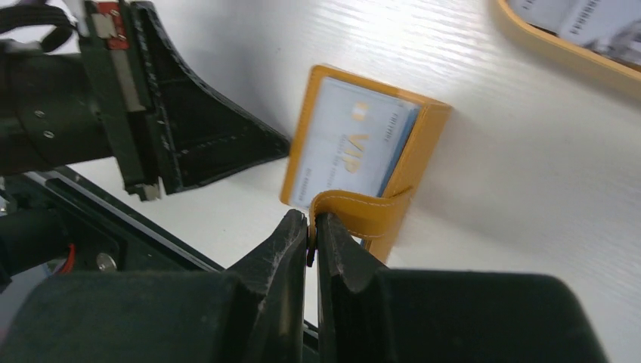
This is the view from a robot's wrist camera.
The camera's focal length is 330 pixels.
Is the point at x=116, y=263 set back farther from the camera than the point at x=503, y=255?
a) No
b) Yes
b
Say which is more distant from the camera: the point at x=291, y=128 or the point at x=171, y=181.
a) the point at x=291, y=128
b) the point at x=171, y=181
a
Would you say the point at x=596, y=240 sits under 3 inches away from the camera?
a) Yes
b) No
b
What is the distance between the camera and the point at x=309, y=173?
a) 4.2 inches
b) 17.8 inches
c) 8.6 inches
c
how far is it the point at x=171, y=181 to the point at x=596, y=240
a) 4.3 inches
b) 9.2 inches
b
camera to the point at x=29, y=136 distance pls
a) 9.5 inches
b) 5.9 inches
b
